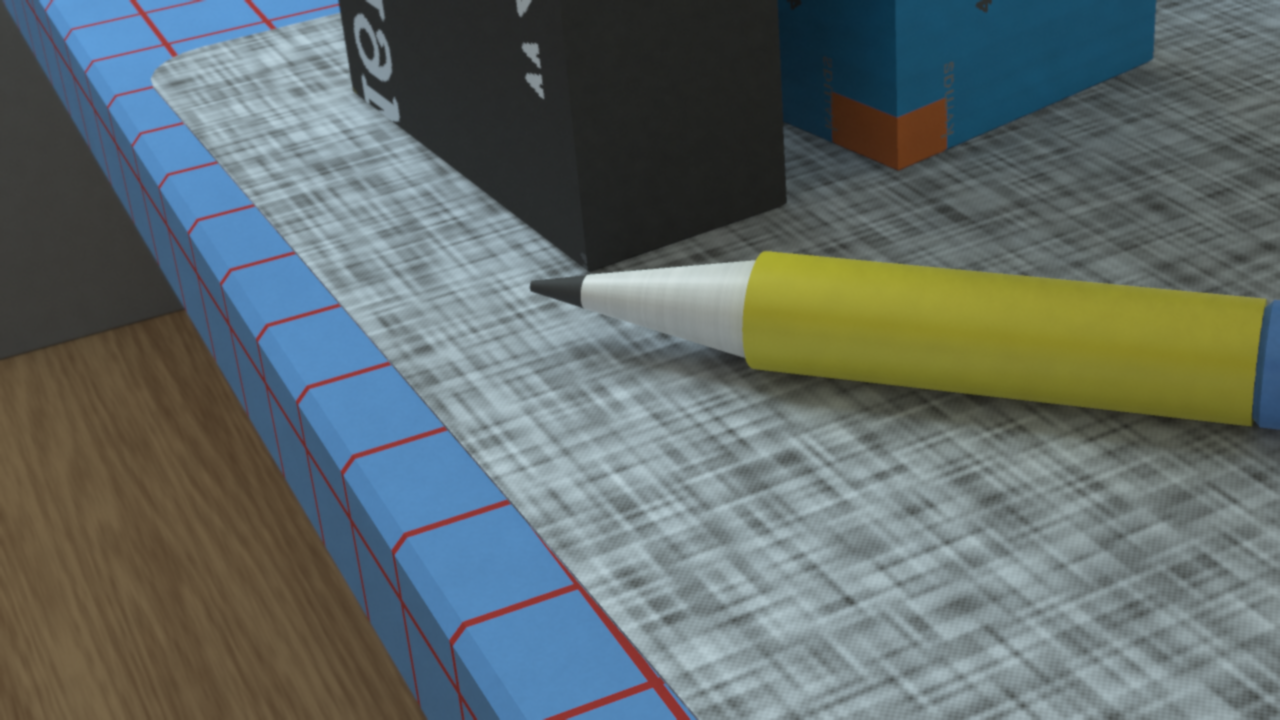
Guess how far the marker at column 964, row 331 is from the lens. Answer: Around 27.1 cm
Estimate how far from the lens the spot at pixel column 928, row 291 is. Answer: Around 27.4 cm
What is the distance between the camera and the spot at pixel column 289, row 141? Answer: Around 37.4 cm
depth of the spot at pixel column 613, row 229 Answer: Around 31.9 cm
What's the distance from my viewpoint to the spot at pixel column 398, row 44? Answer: Around 36.0 cm
